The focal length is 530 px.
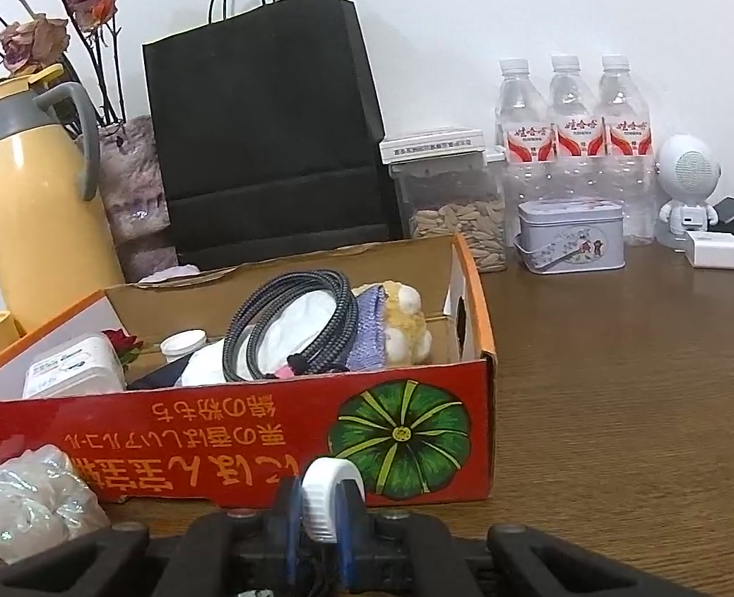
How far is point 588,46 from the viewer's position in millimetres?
546

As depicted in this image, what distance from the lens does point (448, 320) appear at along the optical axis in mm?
405

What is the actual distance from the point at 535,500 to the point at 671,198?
499 millimetres

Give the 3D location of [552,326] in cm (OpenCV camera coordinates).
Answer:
(14.2, 1.8, 38.7)

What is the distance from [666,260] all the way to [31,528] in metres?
0.590

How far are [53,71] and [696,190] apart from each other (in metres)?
0.701

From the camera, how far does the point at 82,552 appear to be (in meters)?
0.071

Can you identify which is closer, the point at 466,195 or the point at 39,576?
the point at 39,576

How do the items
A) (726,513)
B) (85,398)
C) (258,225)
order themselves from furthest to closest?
(258,225) > (85,398) > (726,513)

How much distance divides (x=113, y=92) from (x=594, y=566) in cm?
65.4

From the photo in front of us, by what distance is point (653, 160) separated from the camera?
0.534 m

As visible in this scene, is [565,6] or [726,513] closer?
[726,513]

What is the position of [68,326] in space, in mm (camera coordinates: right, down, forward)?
(-248, 18, 391)

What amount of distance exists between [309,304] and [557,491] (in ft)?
0.570

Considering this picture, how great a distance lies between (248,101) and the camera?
533 mm

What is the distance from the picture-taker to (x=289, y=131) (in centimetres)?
53.4

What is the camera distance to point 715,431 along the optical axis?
8.95 inches

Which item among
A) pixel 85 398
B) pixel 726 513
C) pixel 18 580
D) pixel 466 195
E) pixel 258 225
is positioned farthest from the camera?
pixel 258 225

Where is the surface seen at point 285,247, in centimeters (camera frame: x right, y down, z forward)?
(-8.9, -5.6, 57.3)

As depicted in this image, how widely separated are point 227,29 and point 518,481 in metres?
0.527

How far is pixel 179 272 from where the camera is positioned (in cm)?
46.6

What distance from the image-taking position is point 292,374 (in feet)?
0.846

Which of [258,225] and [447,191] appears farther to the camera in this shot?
[258,225]
